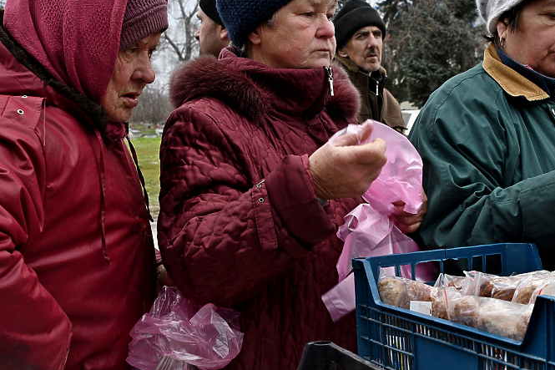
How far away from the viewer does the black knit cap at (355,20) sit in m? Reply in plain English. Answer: The distance between the lens and the black knit cap at (355,20) is 4.27m.
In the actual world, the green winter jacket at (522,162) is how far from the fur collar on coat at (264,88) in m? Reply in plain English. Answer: The fur collar on coat at (264,88) lies at a distance from the green winter jacket at (522,162) of about 0.54m.
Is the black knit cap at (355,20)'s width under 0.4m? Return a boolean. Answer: True
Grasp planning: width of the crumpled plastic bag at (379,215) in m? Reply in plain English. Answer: Side to side, the width of the crumpled plastic bag at (379,215) is about 0.19m.
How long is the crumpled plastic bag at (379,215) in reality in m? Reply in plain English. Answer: Based on the photo, the length of the crumpled plastic bag at (379,215) is estimated at 0.38m.
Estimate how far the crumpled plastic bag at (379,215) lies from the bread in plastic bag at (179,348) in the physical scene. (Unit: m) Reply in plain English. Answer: The straight-line distance between the bread in plastic bag at (179,348) and the crumpled plastic bag at (379,215) is 0.46m.
